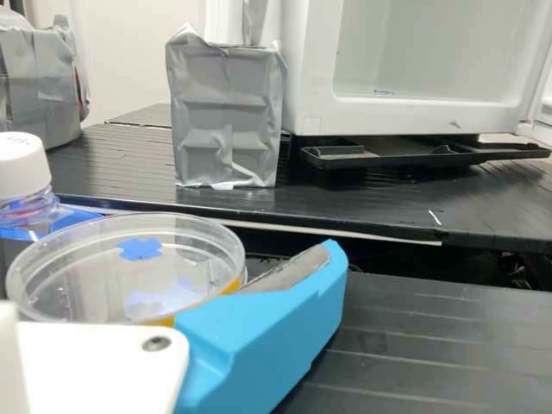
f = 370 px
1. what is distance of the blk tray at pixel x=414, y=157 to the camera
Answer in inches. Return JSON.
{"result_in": 14.0}
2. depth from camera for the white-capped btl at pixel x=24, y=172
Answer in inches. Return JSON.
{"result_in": 8.4}
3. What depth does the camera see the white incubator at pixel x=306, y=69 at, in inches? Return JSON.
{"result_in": 12.8}
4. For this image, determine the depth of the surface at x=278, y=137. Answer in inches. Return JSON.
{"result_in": 12.3}
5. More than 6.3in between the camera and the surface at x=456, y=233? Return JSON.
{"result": true}
